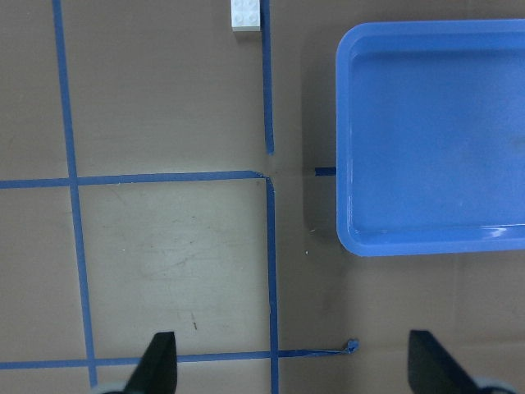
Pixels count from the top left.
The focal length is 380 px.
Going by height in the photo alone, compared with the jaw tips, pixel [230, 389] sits lower.
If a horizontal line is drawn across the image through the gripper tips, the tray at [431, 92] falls above it.
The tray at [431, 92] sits 15.7 inches from the gripper's fingertips.
